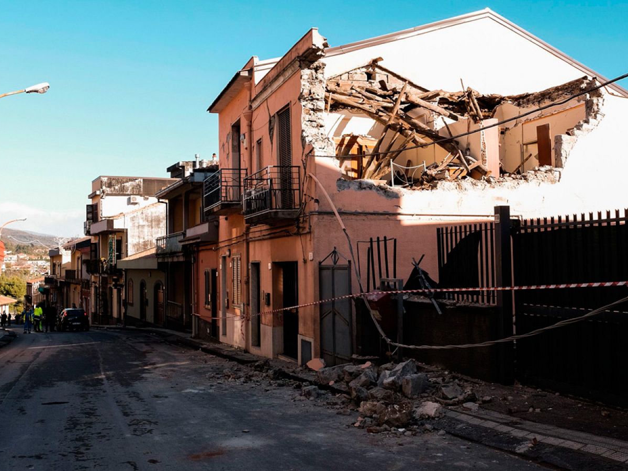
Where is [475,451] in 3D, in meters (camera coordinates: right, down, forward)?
(1.72, 2.29, 6.82)

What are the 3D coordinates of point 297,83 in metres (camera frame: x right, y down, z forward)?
(-0.39, -3.61, 15.33)

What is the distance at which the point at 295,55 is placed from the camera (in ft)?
50.1

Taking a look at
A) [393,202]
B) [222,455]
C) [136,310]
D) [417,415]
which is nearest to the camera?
[222,455]

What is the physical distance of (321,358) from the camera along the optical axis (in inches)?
550

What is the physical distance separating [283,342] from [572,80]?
1043cm

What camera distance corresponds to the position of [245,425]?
337 inches

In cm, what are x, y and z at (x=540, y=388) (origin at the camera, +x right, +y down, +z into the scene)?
(314, 212, 888)

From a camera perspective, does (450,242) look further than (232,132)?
No

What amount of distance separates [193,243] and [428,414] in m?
19.5

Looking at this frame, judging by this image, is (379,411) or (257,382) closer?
(379,411)

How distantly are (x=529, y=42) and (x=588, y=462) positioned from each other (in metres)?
15.6

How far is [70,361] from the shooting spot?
17.9 m

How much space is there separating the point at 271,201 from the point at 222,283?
793cm

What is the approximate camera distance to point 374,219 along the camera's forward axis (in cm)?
1454

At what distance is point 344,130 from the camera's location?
60.5 feet

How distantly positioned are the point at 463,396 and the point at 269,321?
9101 mm

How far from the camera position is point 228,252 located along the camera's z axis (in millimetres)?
21850

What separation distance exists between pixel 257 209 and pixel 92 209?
42.8 metres

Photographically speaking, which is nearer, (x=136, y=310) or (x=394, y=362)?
(x=394, y=362)

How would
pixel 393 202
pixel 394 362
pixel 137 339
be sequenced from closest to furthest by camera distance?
1. pixel 394 362
2. pixel 393 202
3. pixel 137 339

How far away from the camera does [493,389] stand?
30.2 ft

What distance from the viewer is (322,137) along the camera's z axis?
49.1 feet
